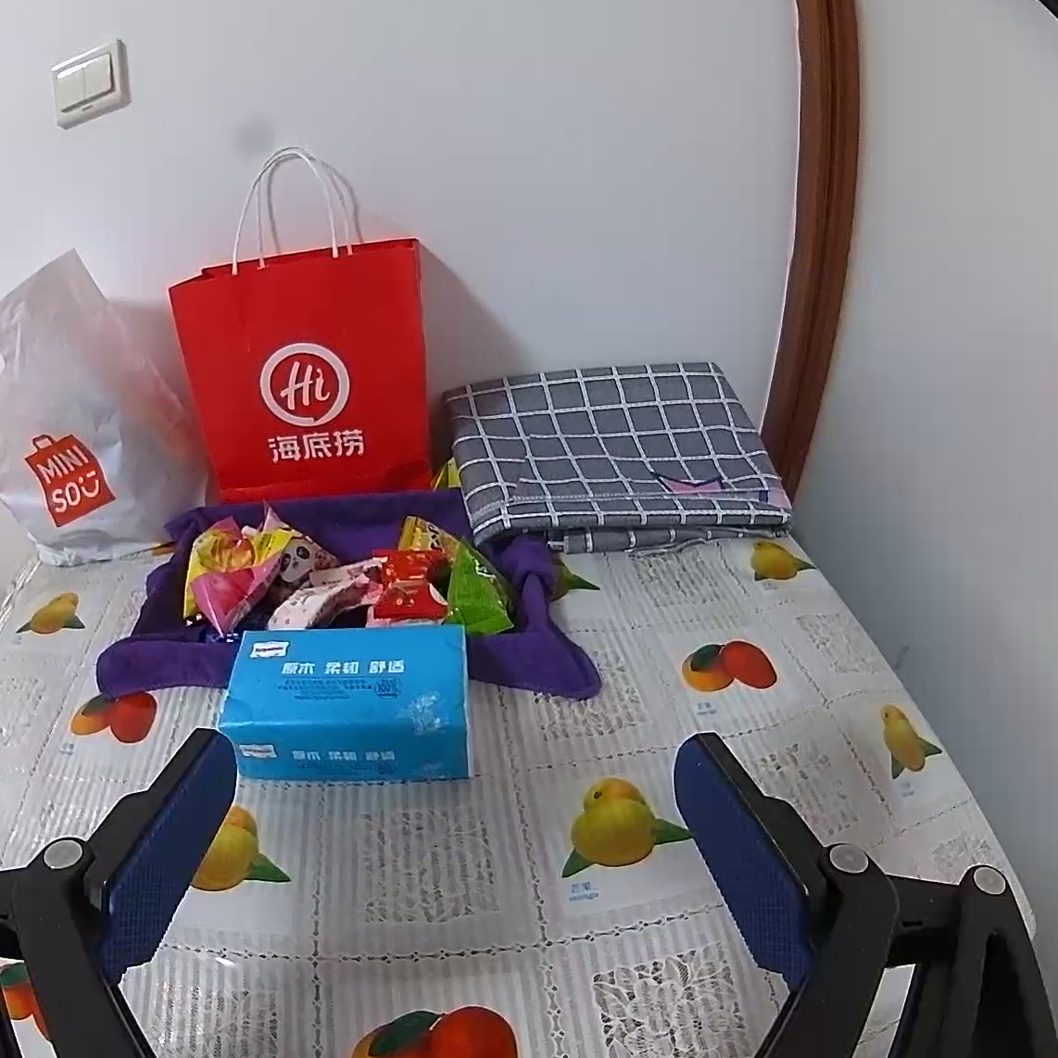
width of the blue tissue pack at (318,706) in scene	3.9 inches
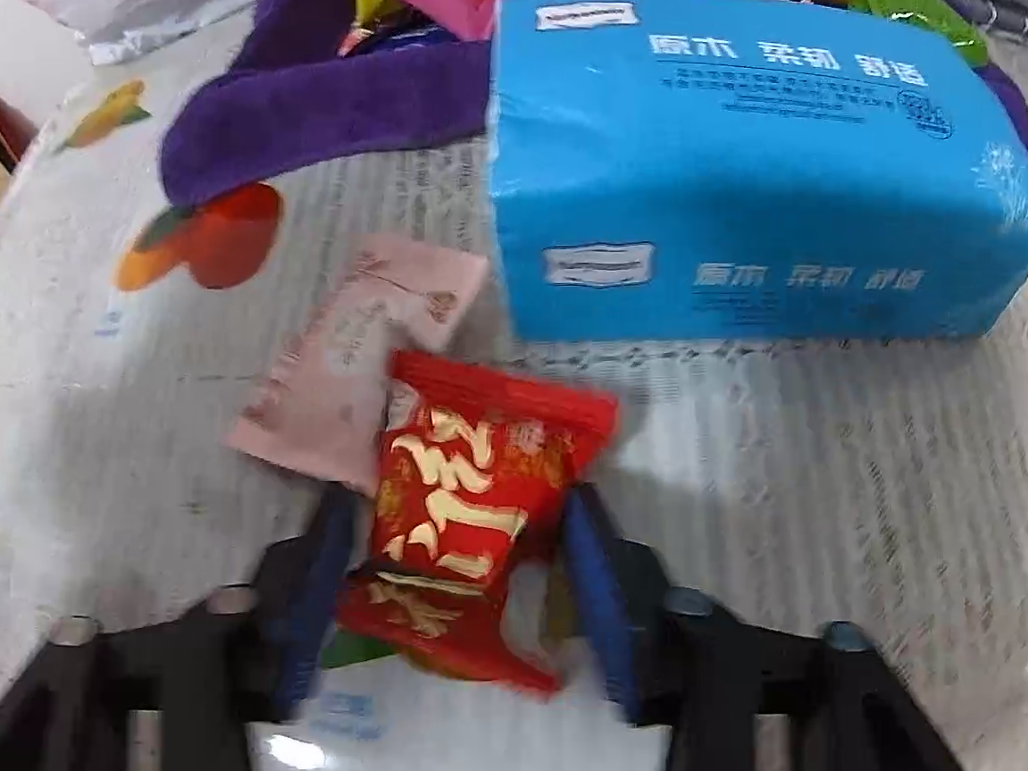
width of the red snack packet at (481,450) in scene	1.5 inches
